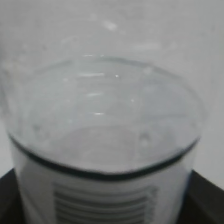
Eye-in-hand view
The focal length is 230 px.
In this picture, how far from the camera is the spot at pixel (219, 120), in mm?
about 426 mm
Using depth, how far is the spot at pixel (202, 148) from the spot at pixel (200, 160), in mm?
about 23 mm
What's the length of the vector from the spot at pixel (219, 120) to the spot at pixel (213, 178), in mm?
about 108 mm
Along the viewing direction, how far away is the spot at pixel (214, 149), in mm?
about 433 mm
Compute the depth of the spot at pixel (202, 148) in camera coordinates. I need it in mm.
about 446 mm
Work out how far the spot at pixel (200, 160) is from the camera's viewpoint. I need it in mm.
about 449 mm
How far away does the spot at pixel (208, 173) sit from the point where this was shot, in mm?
about 441 mm
